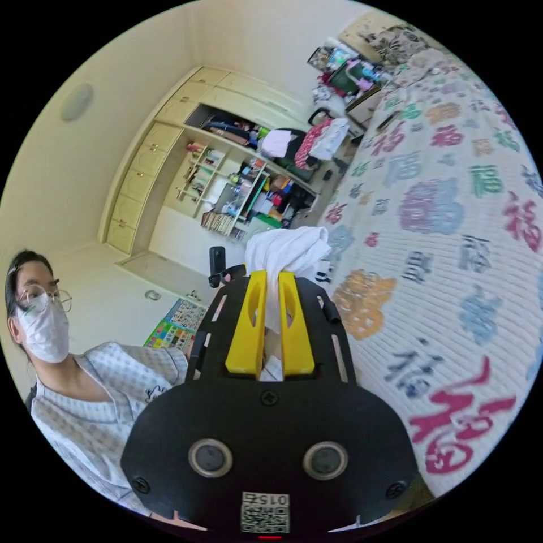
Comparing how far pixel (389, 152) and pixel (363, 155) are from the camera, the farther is pixel (363, 155).
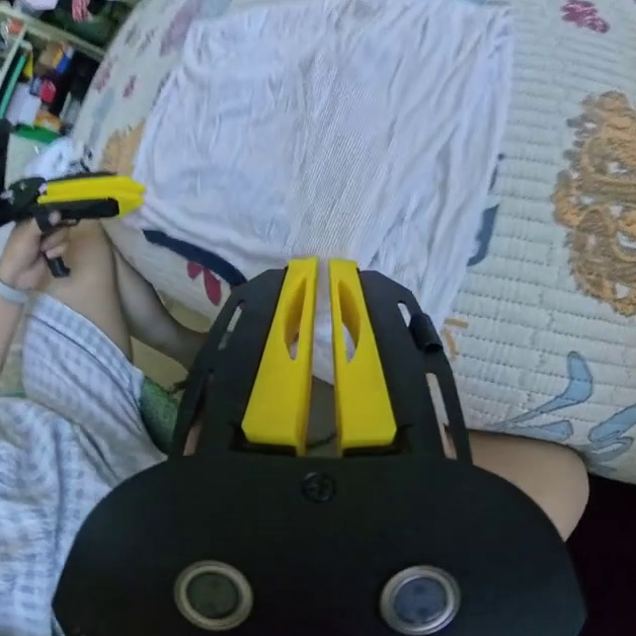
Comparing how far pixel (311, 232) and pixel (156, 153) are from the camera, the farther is pixel (156, 153).
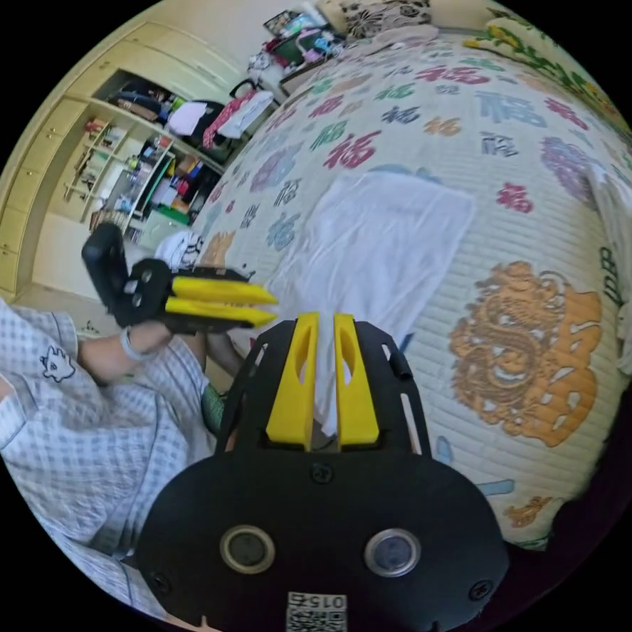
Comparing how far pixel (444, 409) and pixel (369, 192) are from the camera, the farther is pixel (369, 192).
